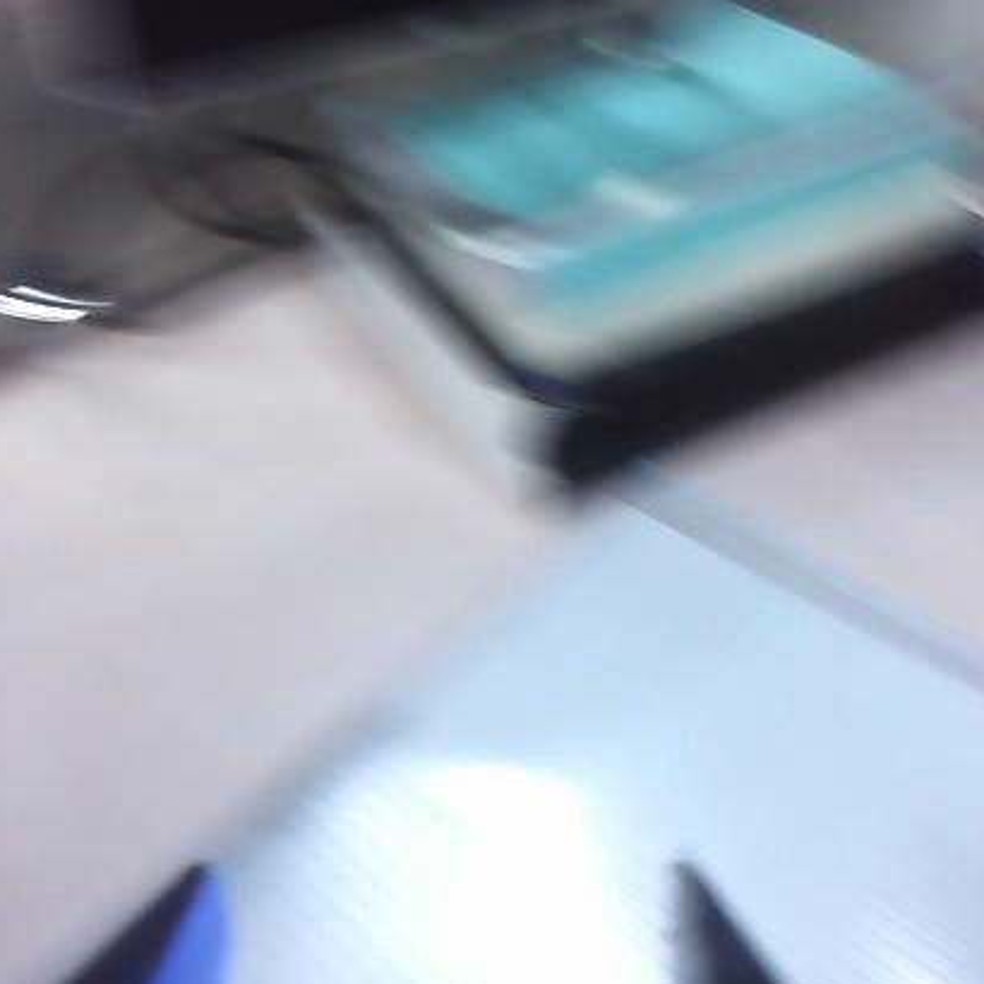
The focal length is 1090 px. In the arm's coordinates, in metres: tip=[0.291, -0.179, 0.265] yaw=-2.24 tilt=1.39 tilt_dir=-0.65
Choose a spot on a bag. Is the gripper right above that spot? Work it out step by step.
Bag: pixel (718, 774)
Where the gripper would land: below the image
Error right in the image ~ 0.054 m
Error up in the image ~ 0.174 m
Image right, in the arm's axes = (cos(yaw), sin(yaw)) = (cos(-2.24), sin(-2.24)) = (-0.620, -0.784)
Image up, in the arm's axes = (-sin(yaw), cos(yaw)) = (0.784, -0.620)
Move = error right * image right + error up * image up = 0.054 * (-0.620, -0.784) + 0.174 * (0.784, -0.620) = (0.103, -0.150) m
New position = tip + move = (0.291, -0.179) + (0.103, -0.150) = (0.394, -0.329) m
Length of the move = sqrt(0.103**2 + (-0.150)**2) = 0.182 m
Lined up (within 0.02 m)? 0.182 >= 0.02, so no
